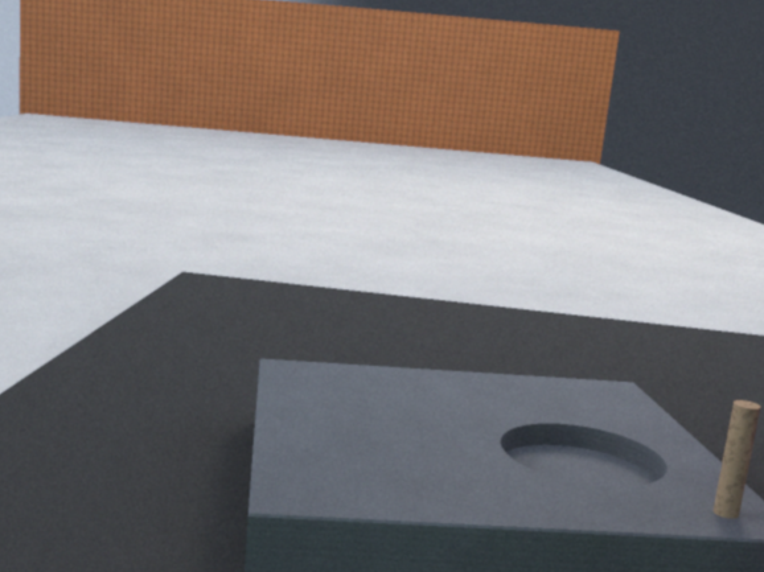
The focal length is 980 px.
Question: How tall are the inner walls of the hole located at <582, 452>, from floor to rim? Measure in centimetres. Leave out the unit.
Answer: 0.6

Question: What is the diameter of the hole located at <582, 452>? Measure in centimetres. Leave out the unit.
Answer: 4.1

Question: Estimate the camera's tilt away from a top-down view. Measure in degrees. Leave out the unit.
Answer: 78

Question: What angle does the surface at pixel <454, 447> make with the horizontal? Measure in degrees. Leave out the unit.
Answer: 0

